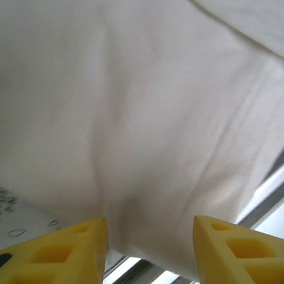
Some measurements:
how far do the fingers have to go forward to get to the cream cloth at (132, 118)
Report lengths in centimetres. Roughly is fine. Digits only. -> 4
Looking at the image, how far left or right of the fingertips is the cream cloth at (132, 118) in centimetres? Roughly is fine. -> 1 left
